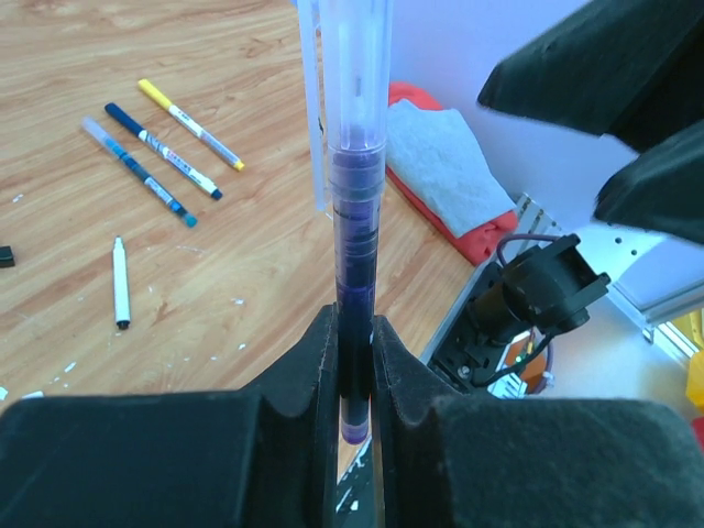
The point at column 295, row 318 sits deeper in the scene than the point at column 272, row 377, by 0.322 m.
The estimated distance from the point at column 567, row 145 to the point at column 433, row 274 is 0.325 m.
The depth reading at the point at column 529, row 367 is 0.524 m.
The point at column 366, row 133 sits 0.074 m from the camera.
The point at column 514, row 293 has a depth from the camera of 0.435 m.
